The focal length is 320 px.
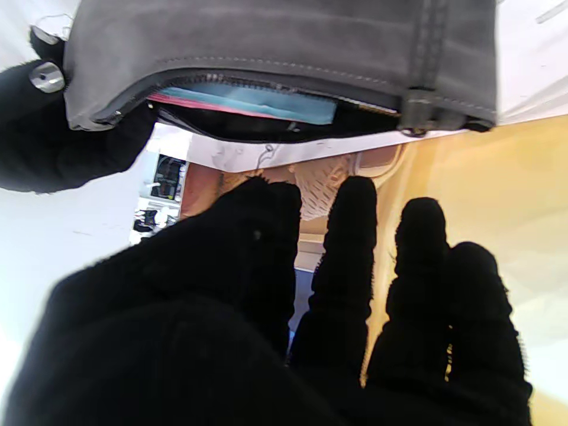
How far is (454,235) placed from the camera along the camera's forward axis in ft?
1.468

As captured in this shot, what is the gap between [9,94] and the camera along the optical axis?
0.624 ft

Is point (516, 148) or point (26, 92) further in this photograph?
point (516, 148)

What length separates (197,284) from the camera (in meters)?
0.068

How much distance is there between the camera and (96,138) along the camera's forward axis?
21.9 centimetres

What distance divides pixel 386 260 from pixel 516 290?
0.624 ft

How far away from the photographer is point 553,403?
31.2cm

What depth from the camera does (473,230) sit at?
1.412 ft

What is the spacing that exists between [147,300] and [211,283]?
0.50 inches

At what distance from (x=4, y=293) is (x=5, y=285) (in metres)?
0.024

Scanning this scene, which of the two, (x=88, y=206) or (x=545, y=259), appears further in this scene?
(x=88, y=206)

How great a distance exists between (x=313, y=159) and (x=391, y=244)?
0.881 ft

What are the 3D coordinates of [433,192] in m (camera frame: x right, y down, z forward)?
(0.238, -0.032, 0.497)

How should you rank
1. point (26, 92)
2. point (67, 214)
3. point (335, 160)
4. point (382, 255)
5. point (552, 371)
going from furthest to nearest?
point (67, 214), point (335, 160), point (382, 255), point (552, 371), point (26, 92)

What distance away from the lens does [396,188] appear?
554 mm

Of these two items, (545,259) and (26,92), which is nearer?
(26,92)

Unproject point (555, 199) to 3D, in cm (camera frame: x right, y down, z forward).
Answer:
(33.1, -1.7, 36.8)

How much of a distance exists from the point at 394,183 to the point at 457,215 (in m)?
0.134

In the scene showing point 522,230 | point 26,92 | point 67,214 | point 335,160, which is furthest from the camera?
point 67,214

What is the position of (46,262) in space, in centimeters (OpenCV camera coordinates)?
(-74.2, 15.6, 106.2)

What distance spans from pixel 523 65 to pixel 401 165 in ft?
0.851

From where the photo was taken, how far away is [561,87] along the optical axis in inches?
13.29

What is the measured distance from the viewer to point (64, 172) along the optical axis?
216mm
